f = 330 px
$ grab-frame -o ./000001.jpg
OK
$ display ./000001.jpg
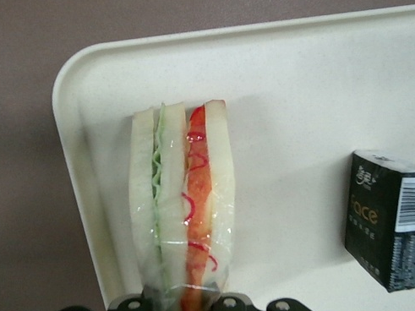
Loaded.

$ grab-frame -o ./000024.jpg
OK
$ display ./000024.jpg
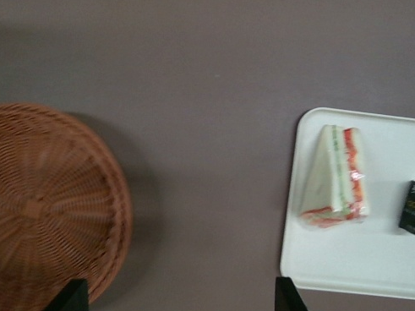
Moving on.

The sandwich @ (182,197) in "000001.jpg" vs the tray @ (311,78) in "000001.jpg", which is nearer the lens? Of the two, the sandwich @ (182,197) in "000001.jpg" and the tray @ (311,78) in "000001.jpg", the one nearest the camera is the sandwich.
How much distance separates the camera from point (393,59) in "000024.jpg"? The range from the camera to point (393,59) in "000024.jpg" is 45.4 cm.
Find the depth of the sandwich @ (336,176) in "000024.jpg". The camera depth at the sandwich @ (336,176) in "000024.jpg" is 41.1 cm.
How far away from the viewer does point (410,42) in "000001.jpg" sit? The camera is separated from point (410,42) in "000001.jpg" by 21.0 cm.
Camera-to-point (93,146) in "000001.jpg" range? By my estimate, point (93,146) in "000001.jpg" is 20.6 cm from the camera.
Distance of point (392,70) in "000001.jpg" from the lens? Point (392,70) in "000001.jpg" has a depth from the camera of 21.2 cm.
